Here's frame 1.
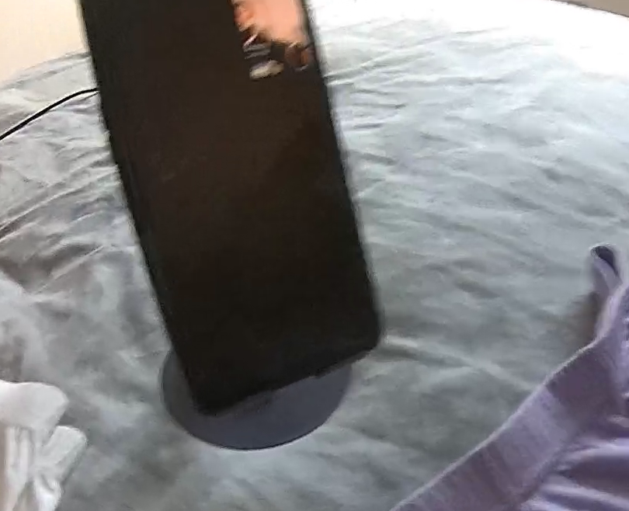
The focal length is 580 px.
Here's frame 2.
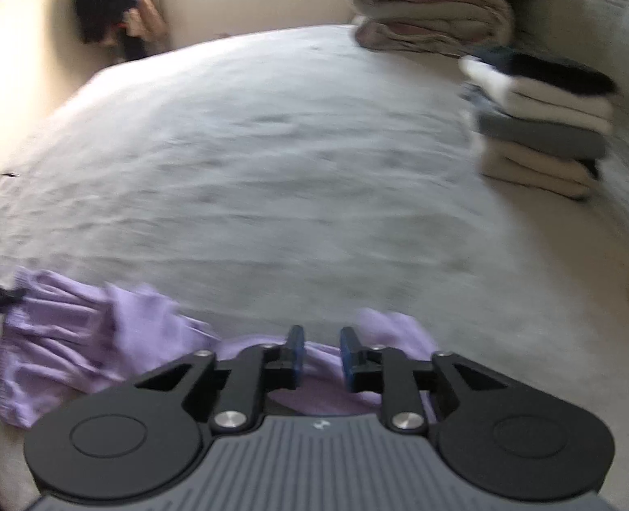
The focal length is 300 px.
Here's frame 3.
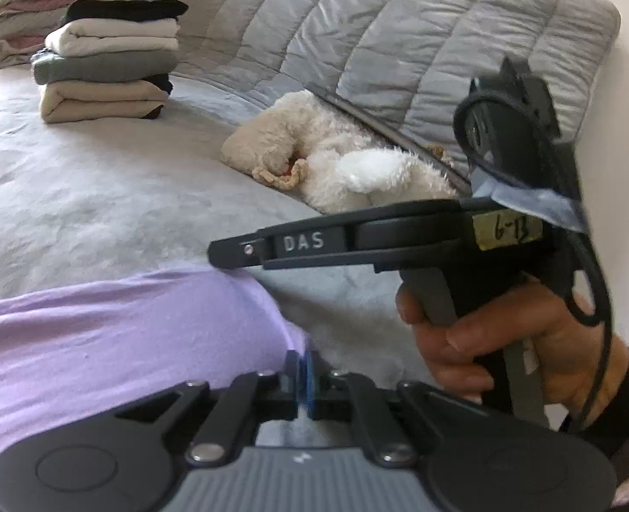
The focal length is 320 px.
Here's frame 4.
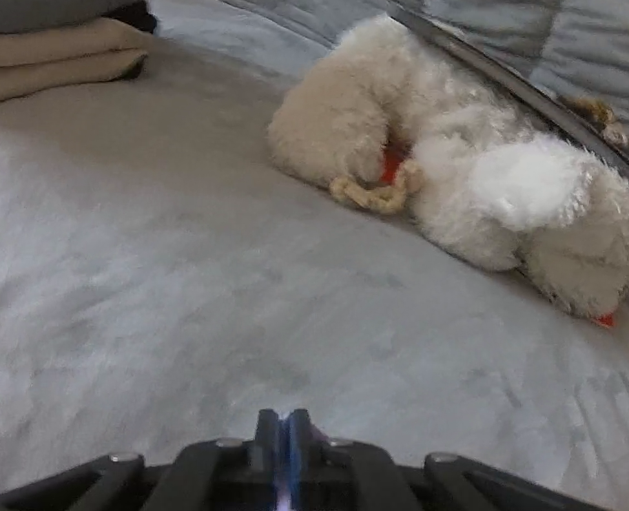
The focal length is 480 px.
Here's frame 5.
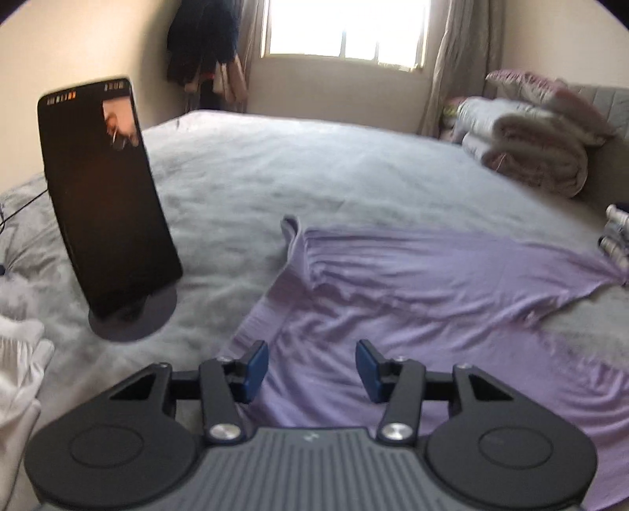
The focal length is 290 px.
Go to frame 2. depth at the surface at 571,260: 24.4 cm.
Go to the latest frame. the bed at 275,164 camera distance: 58.9 cm.
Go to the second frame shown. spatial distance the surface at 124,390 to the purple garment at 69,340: 20.1 cm.
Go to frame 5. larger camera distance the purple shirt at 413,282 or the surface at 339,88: The surface at 339,88.
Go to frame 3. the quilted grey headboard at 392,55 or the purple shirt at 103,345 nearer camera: The purple shirt.
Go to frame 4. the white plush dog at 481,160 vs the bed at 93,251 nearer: The bed.
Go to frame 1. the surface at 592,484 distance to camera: 18.8 cm.
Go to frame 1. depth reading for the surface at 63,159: 50.0 cm.
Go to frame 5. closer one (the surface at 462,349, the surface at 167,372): The surface at 167,372.
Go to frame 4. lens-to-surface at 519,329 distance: 27.0 cm.
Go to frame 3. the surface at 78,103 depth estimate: 30.6 cm.
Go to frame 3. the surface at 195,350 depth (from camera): 14.3 cm.
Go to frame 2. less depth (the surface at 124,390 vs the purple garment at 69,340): The surface at 124,390.
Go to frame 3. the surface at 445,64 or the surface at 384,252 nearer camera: The surface at 384,252.
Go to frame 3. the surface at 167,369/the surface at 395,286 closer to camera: The surface at 167,369.
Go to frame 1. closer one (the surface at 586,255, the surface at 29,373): The surface at 29,373.
